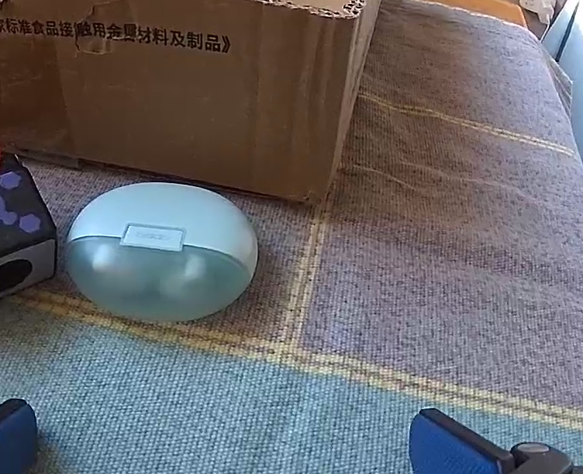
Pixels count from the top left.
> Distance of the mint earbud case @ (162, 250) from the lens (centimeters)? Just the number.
16.2
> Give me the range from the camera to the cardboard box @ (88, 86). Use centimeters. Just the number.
18.7
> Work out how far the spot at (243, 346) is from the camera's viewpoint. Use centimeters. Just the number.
16.8
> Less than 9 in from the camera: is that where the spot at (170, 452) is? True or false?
True.
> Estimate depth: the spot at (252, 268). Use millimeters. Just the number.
174
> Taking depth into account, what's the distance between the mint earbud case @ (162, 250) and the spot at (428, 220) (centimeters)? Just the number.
10.3
